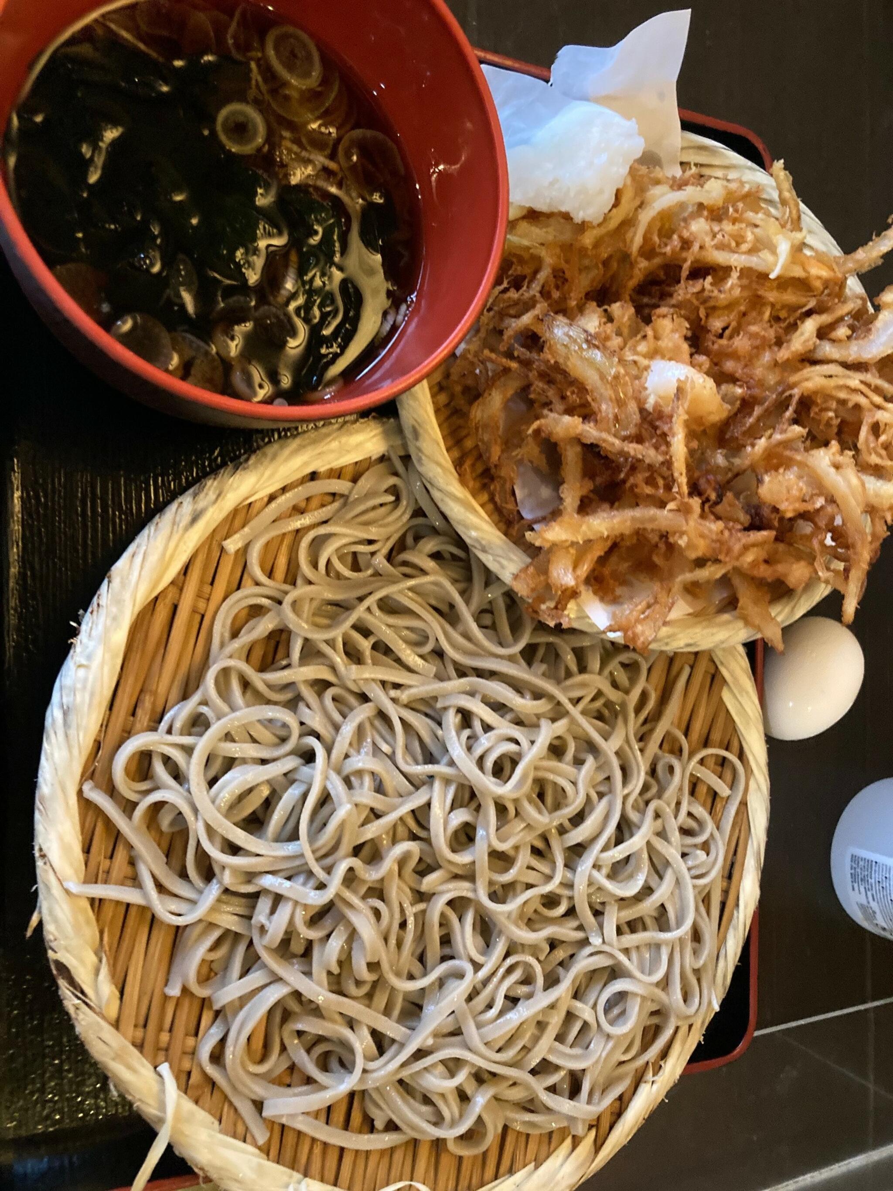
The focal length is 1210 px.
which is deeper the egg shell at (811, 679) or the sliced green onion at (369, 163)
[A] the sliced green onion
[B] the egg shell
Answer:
B
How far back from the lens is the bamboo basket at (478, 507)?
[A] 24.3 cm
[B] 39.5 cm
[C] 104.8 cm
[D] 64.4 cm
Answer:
B
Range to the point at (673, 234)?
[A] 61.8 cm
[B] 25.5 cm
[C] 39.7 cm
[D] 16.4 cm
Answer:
C
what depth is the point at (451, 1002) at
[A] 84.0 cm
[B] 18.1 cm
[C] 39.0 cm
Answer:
C
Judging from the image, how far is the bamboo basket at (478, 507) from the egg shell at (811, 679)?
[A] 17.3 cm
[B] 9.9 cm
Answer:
A
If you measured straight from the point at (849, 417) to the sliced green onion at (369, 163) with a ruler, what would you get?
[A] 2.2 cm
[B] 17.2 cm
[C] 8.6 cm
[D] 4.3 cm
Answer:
B
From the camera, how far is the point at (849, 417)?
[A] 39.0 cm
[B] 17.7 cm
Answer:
A
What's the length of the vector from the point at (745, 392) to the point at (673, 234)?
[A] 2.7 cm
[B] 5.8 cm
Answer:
B
